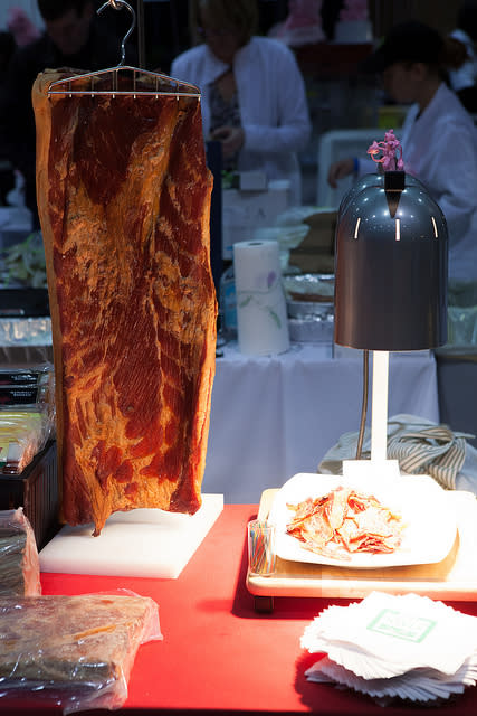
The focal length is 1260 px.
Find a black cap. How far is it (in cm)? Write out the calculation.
Position in the image: (406, 47)
Endpoints: (361, 64), (440, 36)
Apparent span = √((440 − 361)² + (64 − 36)²) = 84 px
Actual span ≈ 26.3 cm
Depth = focal length × actual span ÷ apparent span = 1260 × 26.3 ÷ 84 = 394.5 cm
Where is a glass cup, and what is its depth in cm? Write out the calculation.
Position in the image: (260, 547)
Endpoints: (259, 519), (263, 575)
Apparent span = √((263 − 259)² + (575 − 519)²) = 56 px
Actual span ≈ 8.1 cm
Depth = focal length × actual span ÷ apparent span = 1260 × 8.1 ÷ 56 = 182.2 cm
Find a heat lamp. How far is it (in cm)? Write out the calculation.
Position in the image: (388, 281)
Endpoints: (378, 476), (391, 130)
Apparent span = √((391 − 378)² + (476 − 130)²) = 346 px
Actual span ≈ 51.3 cm
Depth = focal length × actual span ÷ apparent span = 1260 × 51.3 ÷ 346 = 186.8 cm
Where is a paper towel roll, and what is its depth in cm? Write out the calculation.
Position in the image: (259, 299)
Endpoints: (254, 241), (265, 355)
Apparent span = √((265 − 254)² + (355 − 241)²) = 115 px
Actual span ≈ 28.1 cm
Depth = focal length × actual span ÷ apparent span = 1260 × 28.1 ÷ 115 = 307.9 cm
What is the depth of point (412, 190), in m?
1.889
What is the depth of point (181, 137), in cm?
194.5
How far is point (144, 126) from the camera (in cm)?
193.4
